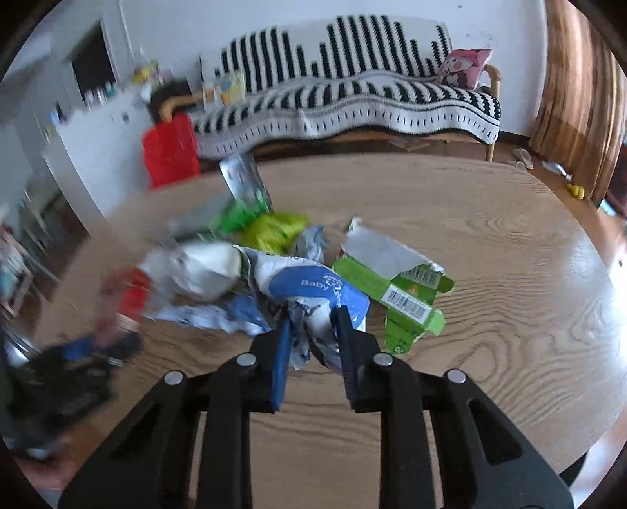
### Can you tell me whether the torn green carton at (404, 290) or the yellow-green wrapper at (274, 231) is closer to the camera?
The nearer one is the torn green carton.

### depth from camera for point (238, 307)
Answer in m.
0.203 m or so.

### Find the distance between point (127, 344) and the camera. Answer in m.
About 0.135 m.

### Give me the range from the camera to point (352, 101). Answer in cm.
Around 78.8 cm.

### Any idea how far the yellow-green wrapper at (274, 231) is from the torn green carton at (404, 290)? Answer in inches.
5.4 in

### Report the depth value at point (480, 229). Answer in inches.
The camera is 10.0 in from point (480, 229).

